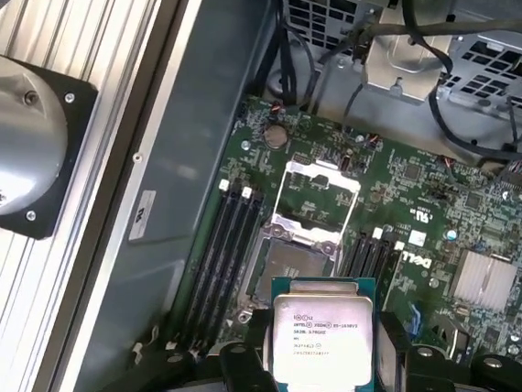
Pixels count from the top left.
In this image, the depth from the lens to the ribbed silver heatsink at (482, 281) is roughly 30.2 cm.
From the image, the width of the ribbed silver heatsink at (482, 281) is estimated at 4.6 cm.
